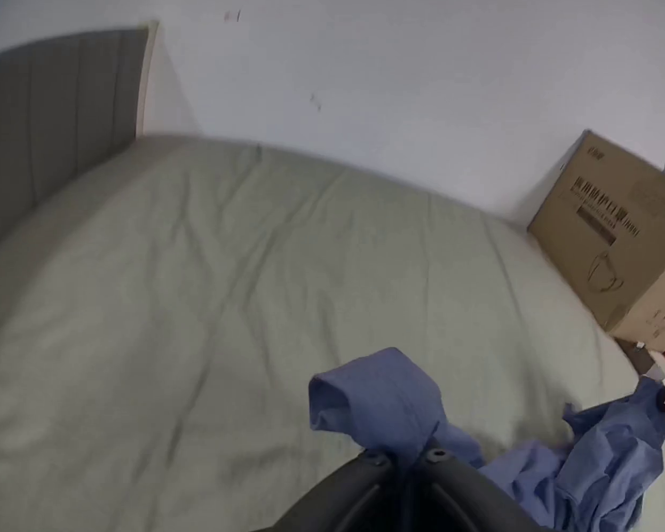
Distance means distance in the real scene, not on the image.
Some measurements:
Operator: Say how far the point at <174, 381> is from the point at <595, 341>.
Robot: 0.867 metres
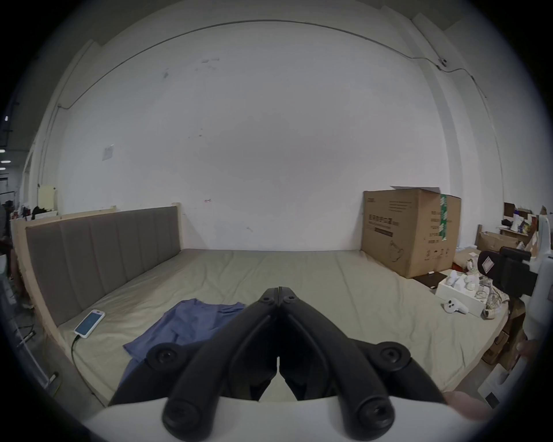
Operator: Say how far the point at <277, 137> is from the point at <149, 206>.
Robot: 1.256 metres
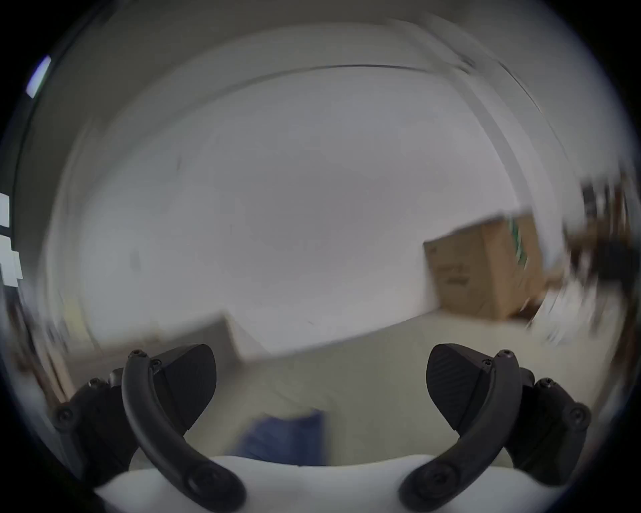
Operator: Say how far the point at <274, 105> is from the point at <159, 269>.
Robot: 1.883 metres
